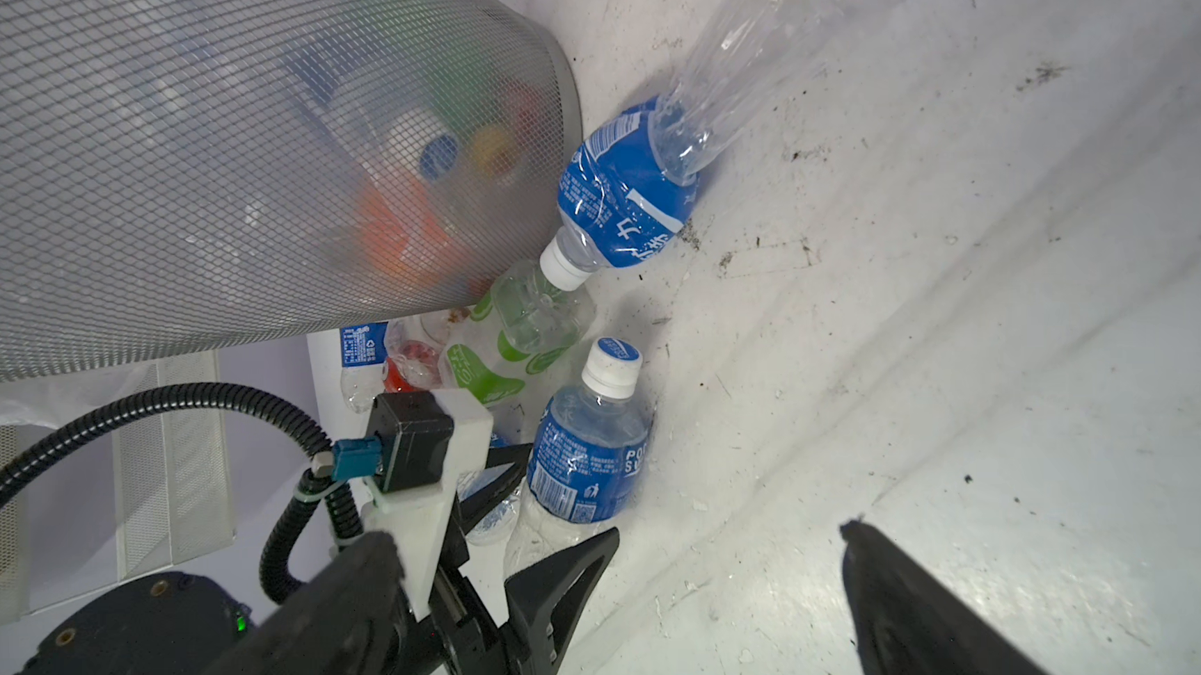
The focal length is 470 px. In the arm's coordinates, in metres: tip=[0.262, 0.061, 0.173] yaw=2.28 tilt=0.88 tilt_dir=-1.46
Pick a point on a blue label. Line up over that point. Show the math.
Blue label: at (623, 202)
Spot straight below the gripper: (860, 399)
Error right in the picture ≈ -0.092 m
Error up in the picture ≈ 0.084 m
Picture right, in the arm's axes = (cos(yaw), sin(yaw)) = (cos(2.28), sin(2.28)) = (-0.651, 0.759)
Picture up, in the arm's axes = (-sin(yaw), cos(yaw)) = (-0.759, -0.651)
Move = error right × picture right + error up × picture up = -0.092 × (-0.651, 0.759) + 0.084 × (-0.759, -0.651) = (-0.004, -0.125) m
Goal = tip + move = (0.262, 0.061) + (-0.004, -0.125) = (0.258, -0.064) m
Distance to move = √((-0.004)² + (-0.125)²) = 0.125 m
Already lined up (within 0.02 m)? 0.125 ≥ 0.02, so no
